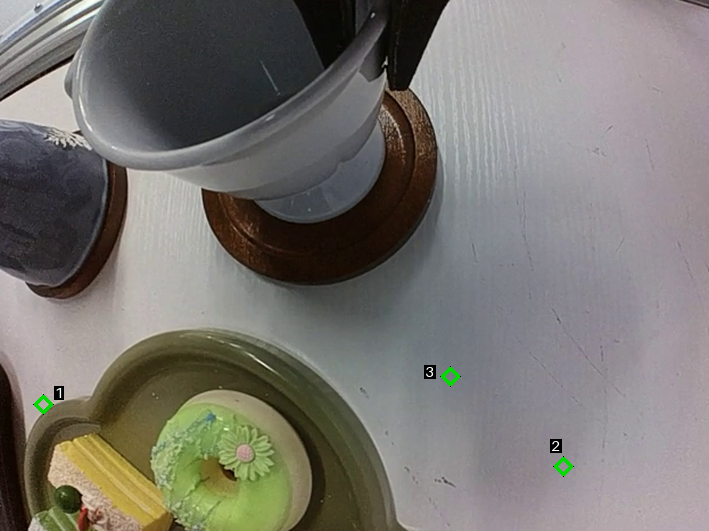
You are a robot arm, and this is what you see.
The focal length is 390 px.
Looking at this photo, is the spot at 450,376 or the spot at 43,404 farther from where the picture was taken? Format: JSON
{"result": "spot at 43,404"}
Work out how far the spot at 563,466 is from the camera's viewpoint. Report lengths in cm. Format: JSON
{"result_cm": 13.1}
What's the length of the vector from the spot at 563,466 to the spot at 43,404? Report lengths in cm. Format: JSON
{"result_cm": 29.8}
